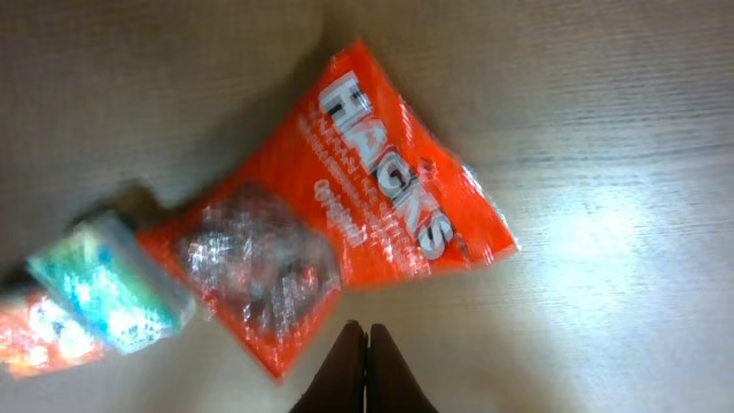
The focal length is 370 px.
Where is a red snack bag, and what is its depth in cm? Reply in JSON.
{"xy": [350, 189], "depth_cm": 16.8}
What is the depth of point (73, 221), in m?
0.21
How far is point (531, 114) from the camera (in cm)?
17.0
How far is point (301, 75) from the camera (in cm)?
16.7
